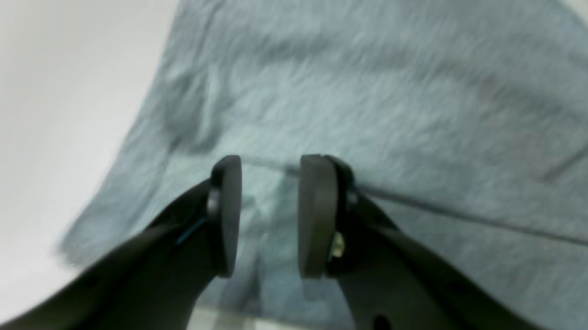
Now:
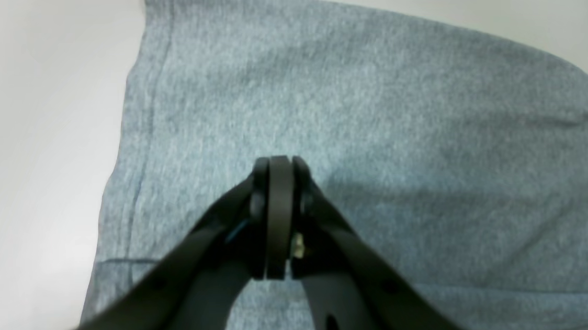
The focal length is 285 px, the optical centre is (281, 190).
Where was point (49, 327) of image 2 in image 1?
out of view
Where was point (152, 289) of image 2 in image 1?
on the gripper
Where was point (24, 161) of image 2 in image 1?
out of view
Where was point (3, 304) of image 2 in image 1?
out of view
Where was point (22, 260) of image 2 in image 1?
out of view
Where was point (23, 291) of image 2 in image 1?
out of view
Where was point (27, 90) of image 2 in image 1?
out of view
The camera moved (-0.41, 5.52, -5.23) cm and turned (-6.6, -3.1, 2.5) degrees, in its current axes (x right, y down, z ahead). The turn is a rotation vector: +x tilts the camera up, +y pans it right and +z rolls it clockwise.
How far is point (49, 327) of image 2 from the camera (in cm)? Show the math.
Same point in image 1: out of view, so can't triangulate
Depth: about 17.8 cm
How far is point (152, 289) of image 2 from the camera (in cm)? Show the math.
Same point in image 1: it moves with the camera, so can't triangulate
Depth: about 6.1 cm
